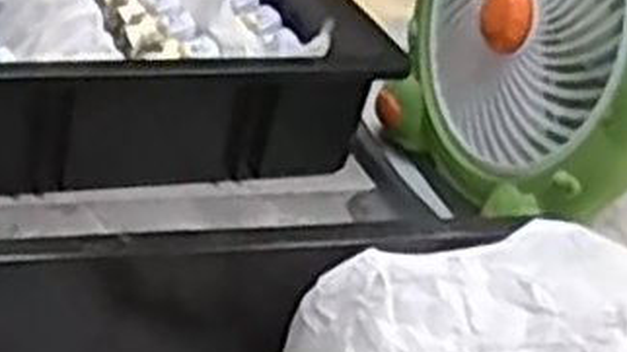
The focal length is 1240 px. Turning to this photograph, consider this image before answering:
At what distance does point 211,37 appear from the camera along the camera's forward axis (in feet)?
2.514

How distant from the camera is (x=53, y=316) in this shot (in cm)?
57.9

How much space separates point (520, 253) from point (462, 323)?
0.055 m

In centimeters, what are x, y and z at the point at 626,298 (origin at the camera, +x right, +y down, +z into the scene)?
(13.0, 5.1, 53.2)

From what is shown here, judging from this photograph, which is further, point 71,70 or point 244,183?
point 244,183

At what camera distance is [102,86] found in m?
0.647

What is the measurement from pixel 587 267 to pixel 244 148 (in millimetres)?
227

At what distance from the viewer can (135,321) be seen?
0.588 metres

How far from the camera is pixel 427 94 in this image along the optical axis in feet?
2.504

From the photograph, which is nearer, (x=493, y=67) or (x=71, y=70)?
(x=71, y=70)

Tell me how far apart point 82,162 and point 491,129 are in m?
0.234

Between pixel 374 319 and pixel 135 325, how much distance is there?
130 millimetres

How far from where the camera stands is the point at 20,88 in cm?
62.8

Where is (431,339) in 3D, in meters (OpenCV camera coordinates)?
(0.048, 0.068, 0.517)

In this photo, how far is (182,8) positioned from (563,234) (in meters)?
0.314

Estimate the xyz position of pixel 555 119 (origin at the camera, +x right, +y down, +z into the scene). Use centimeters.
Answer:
(13.2, -3.1, 69.0)

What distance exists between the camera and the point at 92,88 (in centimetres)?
64.5

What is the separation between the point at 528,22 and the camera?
688mm

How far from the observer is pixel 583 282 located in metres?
0.546

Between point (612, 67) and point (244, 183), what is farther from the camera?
point (244, 183)

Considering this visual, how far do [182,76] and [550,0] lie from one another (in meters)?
0.203
